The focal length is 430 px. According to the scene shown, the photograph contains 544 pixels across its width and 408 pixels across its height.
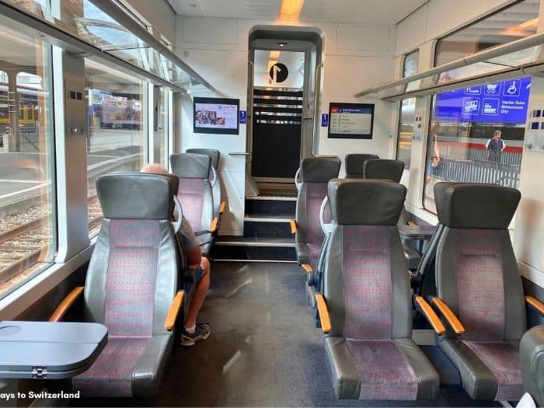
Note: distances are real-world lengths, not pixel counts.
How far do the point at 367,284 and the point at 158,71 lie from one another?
8.26 ft

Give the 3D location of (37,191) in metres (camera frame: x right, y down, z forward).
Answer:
(-1.43, -0.08, 2.65)

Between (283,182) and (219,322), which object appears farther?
(283,182)

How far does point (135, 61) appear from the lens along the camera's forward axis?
311cm

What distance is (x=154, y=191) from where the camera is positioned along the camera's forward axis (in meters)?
2.61

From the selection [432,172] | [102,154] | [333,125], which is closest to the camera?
[102,154]

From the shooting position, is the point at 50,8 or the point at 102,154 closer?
the point at 50,8

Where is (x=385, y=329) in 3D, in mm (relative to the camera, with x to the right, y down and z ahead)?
(721, 797, 2736)

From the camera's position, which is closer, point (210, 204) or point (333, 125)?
point (210, 204)

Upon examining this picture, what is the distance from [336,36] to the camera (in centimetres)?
598

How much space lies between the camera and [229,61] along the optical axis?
5959 mm

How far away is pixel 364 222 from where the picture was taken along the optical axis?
2786 mm

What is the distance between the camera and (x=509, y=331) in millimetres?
2795

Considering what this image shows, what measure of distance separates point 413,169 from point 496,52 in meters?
2.79

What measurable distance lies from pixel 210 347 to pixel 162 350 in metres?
1.00

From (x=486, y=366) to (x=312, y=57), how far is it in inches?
219

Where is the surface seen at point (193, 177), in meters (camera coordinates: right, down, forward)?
(-0.93, -0.32, 5.15)

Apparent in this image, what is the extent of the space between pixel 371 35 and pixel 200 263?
4209 millimetres

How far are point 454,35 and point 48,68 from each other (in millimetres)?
3784

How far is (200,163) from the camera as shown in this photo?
5121 millimetres

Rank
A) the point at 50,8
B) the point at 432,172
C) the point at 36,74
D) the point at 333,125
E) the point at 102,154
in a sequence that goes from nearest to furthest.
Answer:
the point at 50,8, the point at 36,74, the point at 102,154, the point at 432,172, the point at 333,125

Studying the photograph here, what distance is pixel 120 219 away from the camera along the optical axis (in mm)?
2681

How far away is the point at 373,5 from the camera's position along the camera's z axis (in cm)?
506
